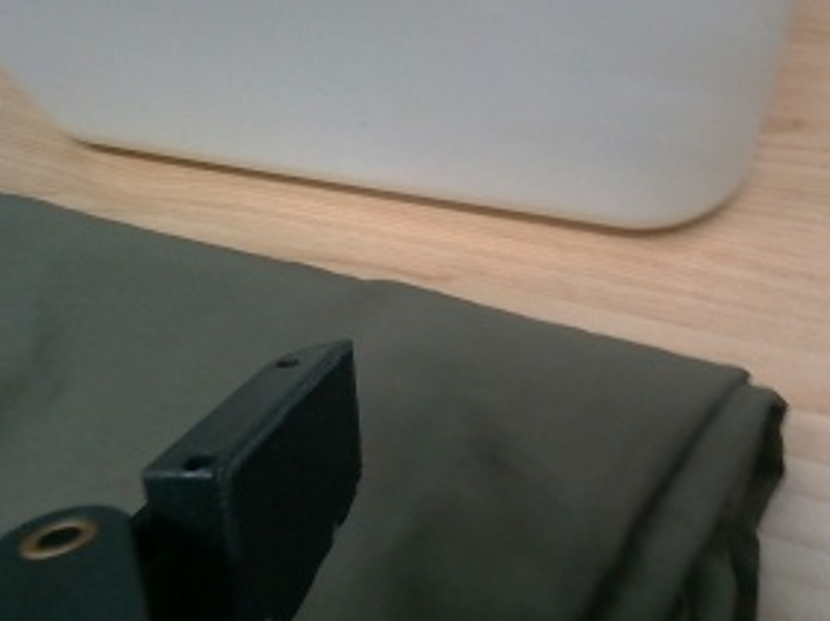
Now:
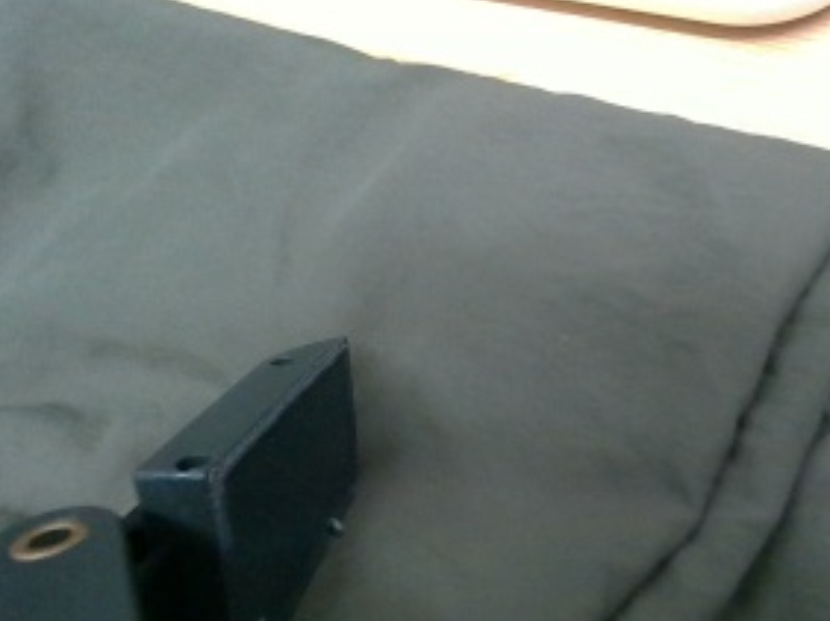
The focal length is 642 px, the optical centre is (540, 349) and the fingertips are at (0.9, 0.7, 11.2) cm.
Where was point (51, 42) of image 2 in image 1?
[65, 281]
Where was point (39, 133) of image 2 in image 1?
[50, 359]
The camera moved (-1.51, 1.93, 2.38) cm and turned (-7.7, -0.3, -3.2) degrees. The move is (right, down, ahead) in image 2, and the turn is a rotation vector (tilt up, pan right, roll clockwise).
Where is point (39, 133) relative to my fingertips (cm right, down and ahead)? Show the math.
Same point in image 1: (50, 359)
Lens distortion: small
Corrected for the turn = (50, 359) rotated by (7.7, 0.3, 3.2) degrees = (53, 245)
Disparity in y = 245 - 133 = 112 px
Pixels from centre = 245 - 349 = -104 px
Depth = (focal length · move down - pixels from centre · move ahead) / disparity = (642 · 1.93 - (-104) · 2.38) / 112 = (1239.06 - (-247.52)) / 112 = 1486.58 / 112 = 13.3 cm
Right of the camera = (x - centre x) · depth / focal length = (39 - 540) · 13.3 / 642 = -10.4 cm
Down from the camera = (y - centre y) · depth / focal length = (133 - 349) · 13.3 / 642 = -4.5 cm
From the fingertips = (right, down, depth) - fingertips = (-10.4, -4.5, 13.3) - (0.9, 0.7, 11.2) = (-11.3, -5.2, 2.1) cm
Between the fingers? no
